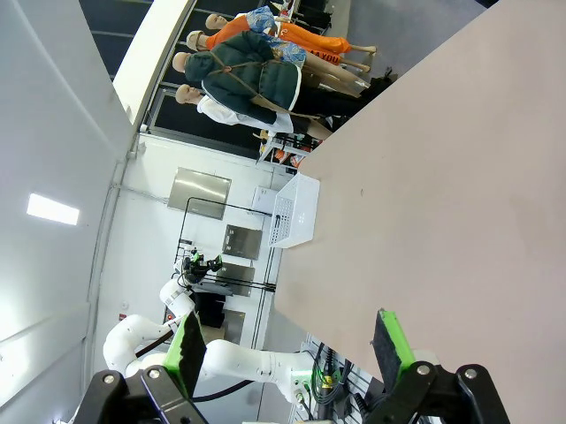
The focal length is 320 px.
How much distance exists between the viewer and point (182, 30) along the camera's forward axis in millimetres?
4172

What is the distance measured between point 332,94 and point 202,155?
2.518m

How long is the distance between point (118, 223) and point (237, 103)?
2653 millimetres

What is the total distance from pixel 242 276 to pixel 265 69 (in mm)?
2791

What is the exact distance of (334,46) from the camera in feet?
8.653

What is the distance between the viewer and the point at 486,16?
35.6 centimetres

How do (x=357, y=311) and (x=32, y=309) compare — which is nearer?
(x=357, y=311)

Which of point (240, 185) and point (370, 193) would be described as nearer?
point (370, 193)

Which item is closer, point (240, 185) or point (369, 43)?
point (369, 43)

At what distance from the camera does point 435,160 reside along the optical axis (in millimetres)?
471

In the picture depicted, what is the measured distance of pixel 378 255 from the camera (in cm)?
58.1

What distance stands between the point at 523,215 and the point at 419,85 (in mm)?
359

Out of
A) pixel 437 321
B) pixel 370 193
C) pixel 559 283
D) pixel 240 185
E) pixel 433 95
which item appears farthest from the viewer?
pixel 240 185

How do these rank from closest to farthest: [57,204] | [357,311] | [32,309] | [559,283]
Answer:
[559,283] < [357,311] < [32,309] < [57,204]

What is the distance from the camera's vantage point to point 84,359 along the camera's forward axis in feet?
10.502

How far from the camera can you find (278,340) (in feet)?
12.180

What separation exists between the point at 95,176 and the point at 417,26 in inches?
132.22

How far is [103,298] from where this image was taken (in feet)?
11.726

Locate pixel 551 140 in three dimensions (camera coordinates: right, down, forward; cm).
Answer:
(29.5, -9.2, 25.8)

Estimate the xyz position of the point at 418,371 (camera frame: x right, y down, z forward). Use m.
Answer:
(0.044, 0.049, 0.092)

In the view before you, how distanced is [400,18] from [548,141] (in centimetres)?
275.4

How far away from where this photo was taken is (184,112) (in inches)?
167.76

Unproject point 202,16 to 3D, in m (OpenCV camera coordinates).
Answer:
(-1.298, -3.294, 4.230)
